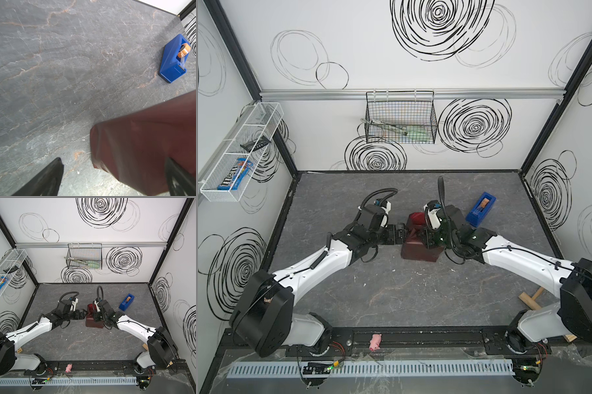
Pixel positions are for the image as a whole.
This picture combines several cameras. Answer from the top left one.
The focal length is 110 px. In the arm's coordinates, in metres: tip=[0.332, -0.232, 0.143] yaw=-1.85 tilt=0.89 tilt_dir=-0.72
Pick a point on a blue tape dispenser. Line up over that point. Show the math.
Blue tape dispenser: pixel (173, 59)
Spot straight below the gripper: (80, 148)
Offset right in the image: about 0.259 m
Offset up in the image: about 0.243 m
Image right, in the arm's axes = (cos(yaw), sin(yaw)) = (cos(-1.85), sin(-1.85)) = (-0.276, -0.961)
Image up, in the arm's axes = (-sin(yaw), cos(yaw)) = (0.961, -0.276)
Move = offset right * image right + offset up * image up = 0.259 * (-0.276, -0.961) + 0.243 * (0.961, -0.276) = (0.162, -0.316) m
Goal = tip + move = (0.332, -0.232) + (0.162, -0.316) = (0.494, -0.548) m
Length of the move = sqrt(0.162^2 + (-0.316)^2) = 0.355 m
Lined up to begin with (within 0.02 m)? 0.355 >= 0.02, so no
